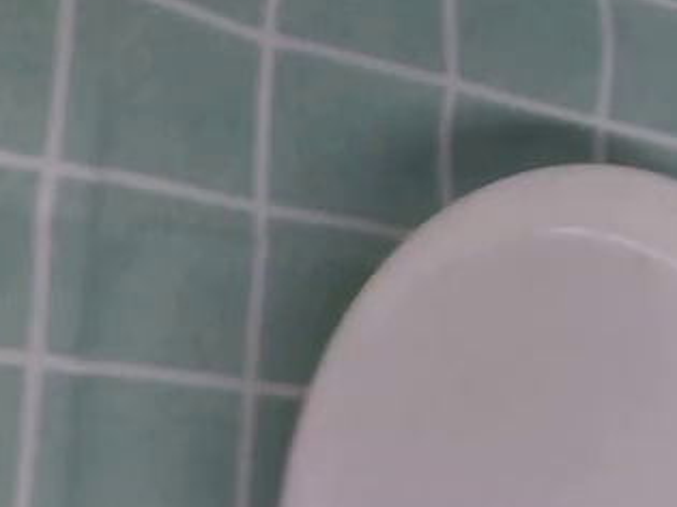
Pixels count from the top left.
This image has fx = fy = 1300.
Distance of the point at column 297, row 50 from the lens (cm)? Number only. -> 31.6
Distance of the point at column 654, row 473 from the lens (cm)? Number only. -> 32.1
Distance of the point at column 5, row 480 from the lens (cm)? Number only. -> 26.1
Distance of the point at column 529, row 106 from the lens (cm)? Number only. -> 34.2
